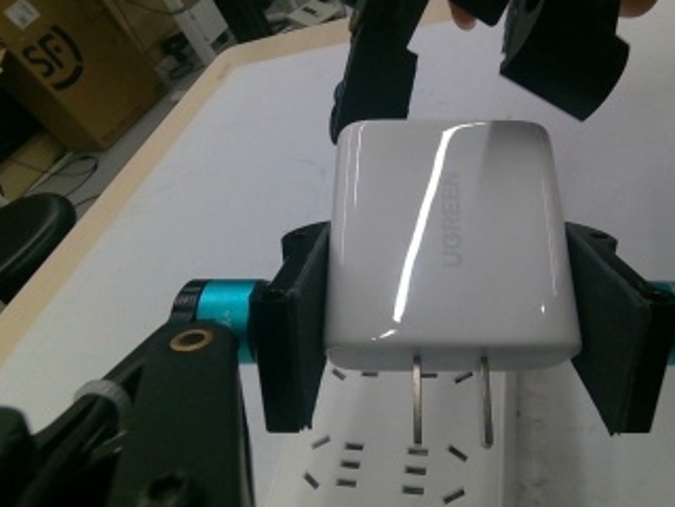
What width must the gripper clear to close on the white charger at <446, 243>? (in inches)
About 1.9 inches across.
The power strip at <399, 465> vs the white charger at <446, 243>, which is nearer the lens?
The white charger, by the look of it.
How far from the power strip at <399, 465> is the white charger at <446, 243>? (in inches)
About 4.0 inches apart.
